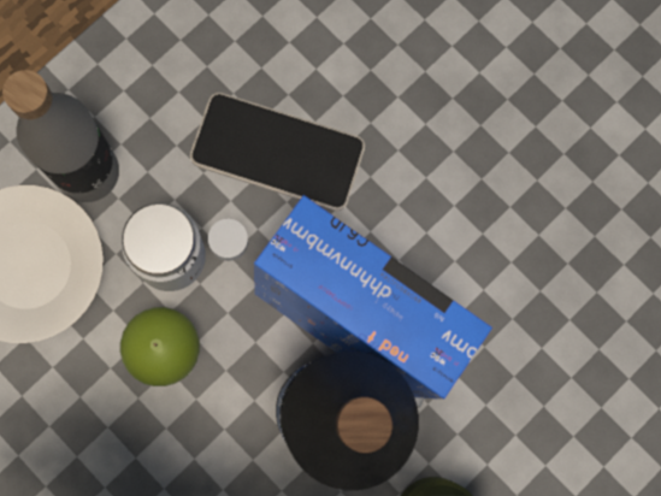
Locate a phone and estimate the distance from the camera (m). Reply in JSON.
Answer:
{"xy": [277, 151], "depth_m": 0.842}

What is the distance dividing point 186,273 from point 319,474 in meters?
0.24

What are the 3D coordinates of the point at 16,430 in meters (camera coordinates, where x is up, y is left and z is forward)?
(-0.162, 0.279, 0.793)

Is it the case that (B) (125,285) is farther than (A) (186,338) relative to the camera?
Yes

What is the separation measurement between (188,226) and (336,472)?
0.838 ft

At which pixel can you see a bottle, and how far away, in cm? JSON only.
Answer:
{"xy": [348, 420], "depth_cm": 51.1}

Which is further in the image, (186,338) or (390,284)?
(186,338)

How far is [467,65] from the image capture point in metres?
0.88

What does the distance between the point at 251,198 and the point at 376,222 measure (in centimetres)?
11.8

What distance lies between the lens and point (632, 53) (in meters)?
0.89

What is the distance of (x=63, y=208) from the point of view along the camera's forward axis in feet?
2.66

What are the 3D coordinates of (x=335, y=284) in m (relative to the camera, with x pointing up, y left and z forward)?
(-0.025, -0.003, 0.625)

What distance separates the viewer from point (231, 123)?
33.17 inches

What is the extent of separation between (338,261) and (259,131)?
0.841 ft

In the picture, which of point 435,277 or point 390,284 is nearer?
point 390,284

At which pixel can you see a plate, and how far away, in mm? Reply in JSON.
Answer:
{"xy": [22, 264], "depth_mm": 812}

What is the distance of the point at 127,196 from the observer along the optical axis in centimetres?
83.3

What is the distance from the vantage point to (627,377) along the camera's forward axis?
844 mm

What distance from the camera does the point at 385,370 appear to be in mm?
585

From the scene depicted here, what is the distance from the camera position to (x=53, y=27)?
148.2 cm
